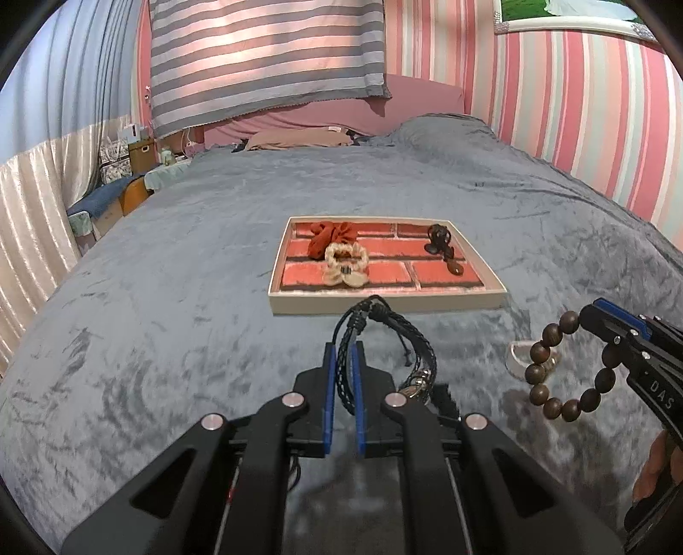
Q: What's the distance to the grey plush bed cover from the camera position? Don't use digits.
A: twenty-nine centimetres
Q: What's the distance to the tray from the camera position? Don't use digits.
A: thirty-nine centimetres
Q: What's the distance to the cream scrunchie at pixel (349, 270) from the camera position? Don't use digits.
A: thirty-eight centimetres
Q: What's the distance to the orange scrunchie at pixel (328, 232) from the camera position? Don't use digits.
A: forty-two centimetres
Q: Determine the physical width of the cream scrunchie at pixel (349, 270). Don't use digits.
A: six centimetres
Q: How much is the distance from the grey plush bed cover at pixel (160, 332) to the tray at pixel (416, 282)? Don't use digits.
A: thirty-eight centimetres
